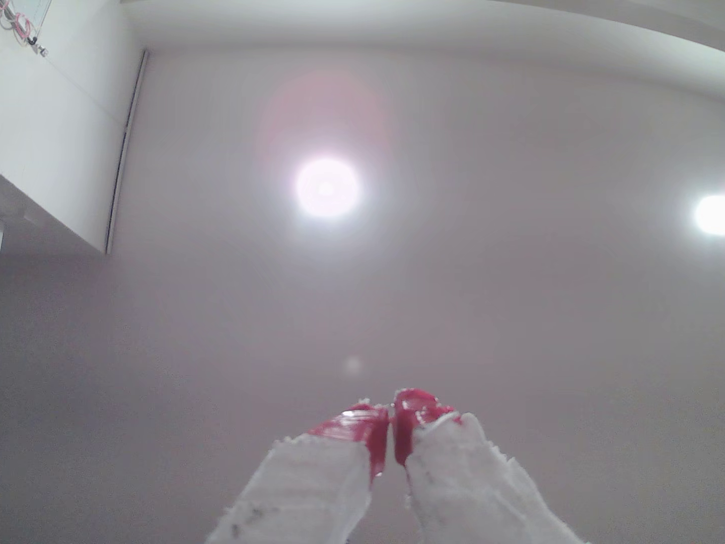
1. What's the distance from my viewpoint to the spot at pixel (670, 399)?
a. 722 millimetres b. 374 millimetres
a.
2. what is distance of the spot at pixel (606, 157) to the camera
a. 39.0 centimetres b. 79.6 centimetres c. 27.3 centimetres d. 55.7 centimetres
b.
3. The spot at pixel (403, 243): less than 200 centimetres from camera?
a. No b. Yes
b.
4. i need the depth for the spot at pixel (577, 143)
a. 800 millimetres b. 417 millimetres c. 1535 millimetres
a.
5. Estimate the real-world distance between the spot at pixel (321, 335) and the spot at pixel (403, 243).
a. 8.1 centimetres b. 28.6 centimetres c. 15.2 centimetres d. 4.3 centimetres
c.
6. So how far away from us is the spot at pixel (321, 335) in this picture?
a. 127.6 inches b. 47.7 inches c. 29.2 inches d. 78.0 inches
c.
